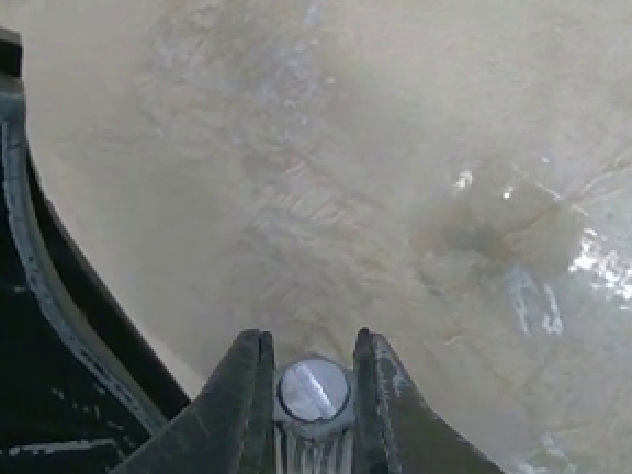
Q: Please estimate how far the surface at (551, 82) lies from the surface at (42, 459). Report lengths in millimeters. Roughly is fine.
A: 171 mm
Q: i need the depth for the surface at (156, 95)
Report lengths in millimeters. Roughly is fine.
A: 337 mm
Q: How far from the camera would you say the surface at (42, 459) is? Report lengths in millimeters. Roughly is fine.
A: 188 mm
